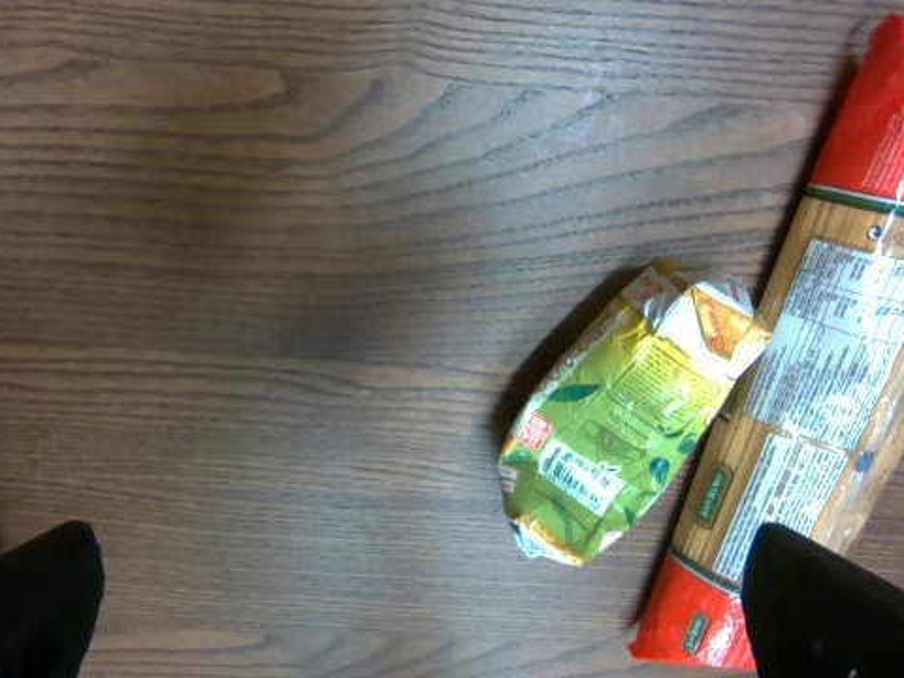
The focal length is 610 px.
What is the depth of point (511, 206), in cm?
26.3
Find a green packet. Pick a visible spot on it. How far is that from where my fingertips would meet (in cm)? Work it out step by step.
Where the fingertips would meet: at (407, 557), depth ≈ 9.5 cm
Green packet: at (626, 402), depth ≈ 24.4 cm
Forward = object depth − fingertip depth = 24.4 − 9.5 = 14.9 cm
Right of the fingertips ≈ 8.6 cm
Down from the fingertips ≈ -0.9 cm
Total distance = √(forward² + right² + down²) = √(14.9² + 8.6² + (-0.9)²) = 17.2 cm
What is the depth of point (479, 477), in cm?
30.7
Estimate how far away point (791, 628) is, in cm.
7.8
